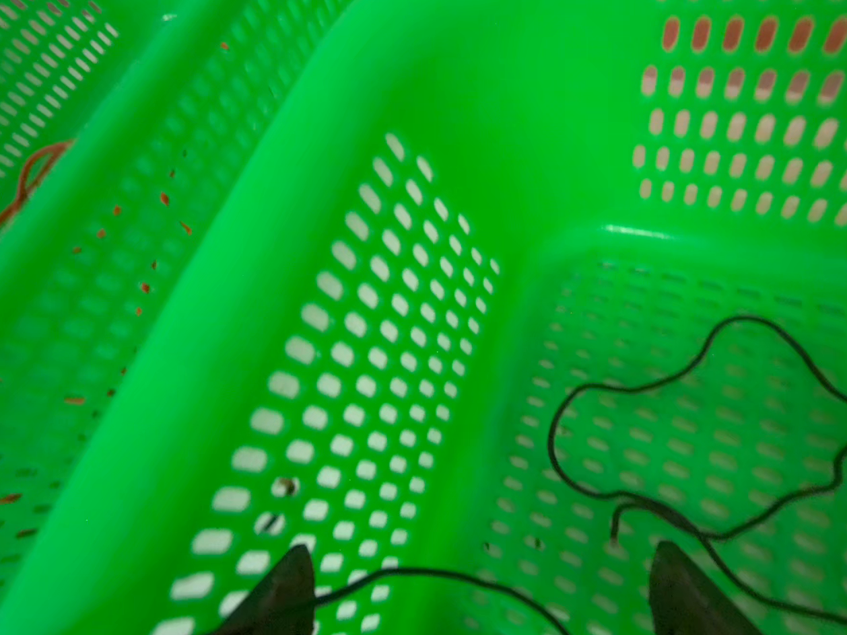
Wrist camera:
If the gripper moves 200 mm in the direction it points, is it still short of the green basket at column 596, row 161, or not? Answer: No
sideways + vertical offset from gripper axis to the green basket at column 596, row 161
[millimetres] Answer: 39 mm to the right and 61 mm up to line up with the green basket at column 596, row 161.
